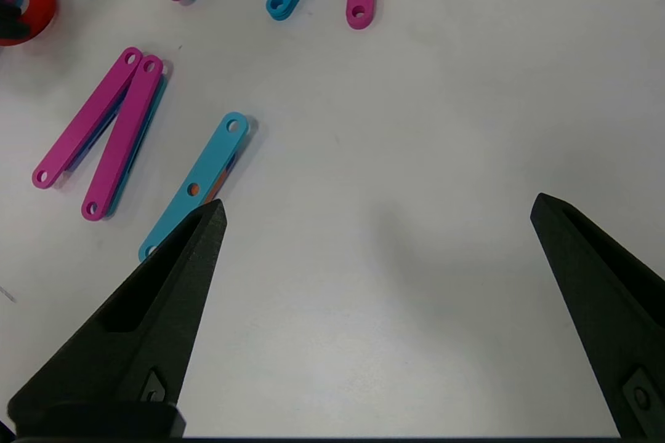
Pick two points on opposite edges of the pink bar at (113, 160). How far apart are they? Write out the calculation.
Physical size ≈ 12.9 cm
Edge pixels: (90, 220), (155, 56)
Size in pixels = √((155 - 90)² + (220 - 56)²) = 176 px
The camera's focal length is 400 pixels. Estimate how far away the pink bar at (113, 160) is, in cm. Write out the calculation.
Distance from the camera = focal length × physical size / size in pixels = 400 × 12.9 / 176 = 29.3 cm
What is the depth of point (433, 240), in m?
0.233
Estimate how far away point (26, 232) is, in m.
0.311
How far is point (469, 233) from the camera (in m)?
0.229
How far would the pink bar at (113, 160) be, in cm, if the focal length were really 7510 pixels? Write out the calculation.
Distance from the camera = focal length × physical size / size in pixels = 7510 × 12.9 / 176 = 550.4 cm
